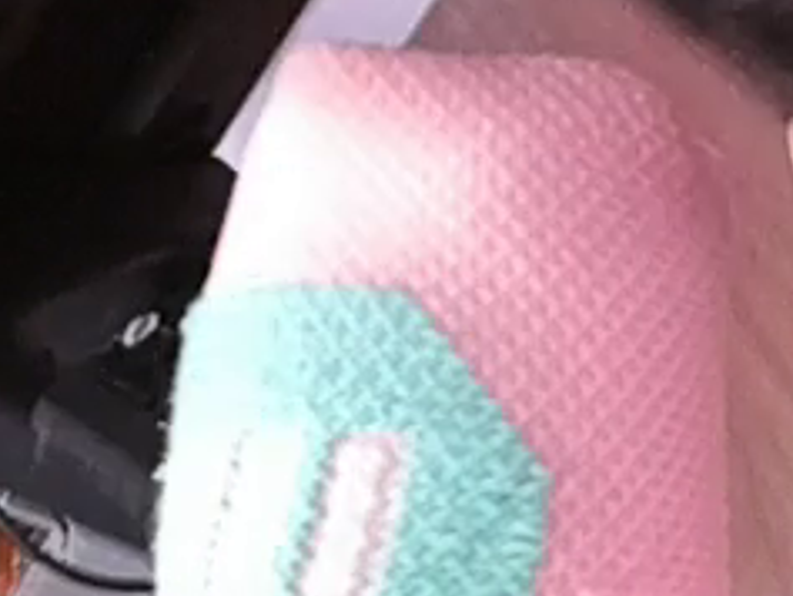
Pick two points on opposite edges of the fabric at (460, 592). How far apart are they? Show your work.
True size: about 4.1 cm
Endpoints: (158, 592), (724, 592)
Size in the image = 724 - 158 = 566 px
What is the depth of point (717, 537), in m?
0.082
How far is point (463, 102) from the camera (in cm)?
8.1
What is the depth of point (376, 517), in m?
0.072
